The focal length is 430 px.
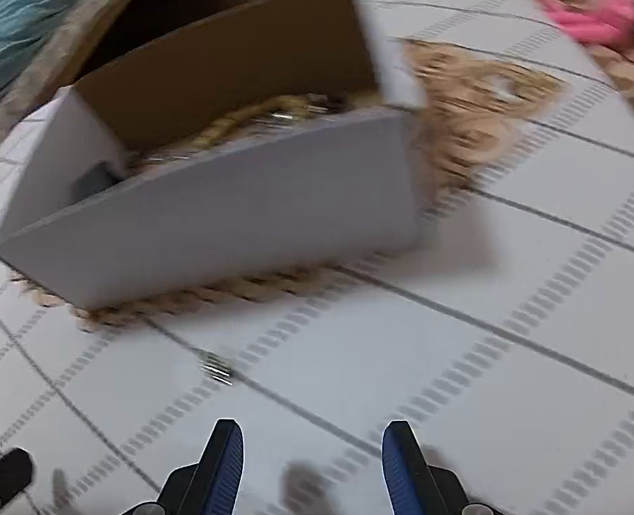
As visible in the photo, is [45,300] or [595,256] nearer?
[595,256]

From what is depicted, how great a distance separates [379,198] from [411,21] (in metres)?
0.20

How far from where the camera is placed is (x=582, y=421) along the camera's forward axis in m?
0.12

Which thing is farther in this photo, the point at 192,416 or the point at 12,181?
the point at 12,181

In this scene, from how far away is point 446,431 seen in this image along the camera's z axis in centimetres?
13.1

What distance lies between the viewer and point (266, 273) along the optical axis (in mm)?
185

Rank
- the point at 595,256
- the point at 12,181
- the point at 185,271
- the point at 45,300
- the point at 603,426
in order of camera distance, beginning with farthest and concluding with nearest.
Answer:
the point at 12,181, the point at 45,300, the point at 185,271, the point at 595,256, the point at 603,426

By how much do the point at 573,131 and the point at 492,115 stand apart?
4.3 cm

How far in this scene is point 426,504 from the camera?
0.07 m

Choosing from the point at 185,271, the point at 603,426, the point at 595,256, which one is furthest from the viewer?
the point at 185,271

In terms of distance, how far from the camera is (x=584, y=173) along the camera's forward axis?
16.9 centimetres

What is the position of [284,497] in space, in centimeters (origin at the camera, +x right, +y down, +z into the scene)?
(-1.1, 8.3, 13.3)

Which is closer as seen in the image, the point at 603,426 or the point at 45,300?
the point at 603,426

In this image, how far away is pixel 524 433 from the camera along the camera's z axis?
0.402 feet

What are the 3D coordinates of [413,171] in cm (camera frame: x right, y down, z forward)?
(3.1, -2.8, 13.5)

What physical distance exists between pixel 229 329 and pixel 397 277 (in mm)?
73

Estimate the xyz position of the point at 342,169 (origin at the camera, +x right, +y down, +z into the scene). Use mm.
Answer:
(8, -28, 134)

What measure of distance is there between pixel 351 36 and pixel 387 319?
0.492 ft

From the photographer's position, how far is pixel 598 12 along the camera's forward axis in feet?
1.74

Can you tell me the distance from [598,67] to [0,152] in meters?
0.57

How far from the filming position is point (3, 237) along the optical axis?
6.24 inches

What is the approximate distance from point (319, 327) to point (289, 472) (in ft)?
0.18

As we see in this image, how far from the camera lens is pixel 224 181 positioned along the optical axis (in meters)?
0.14
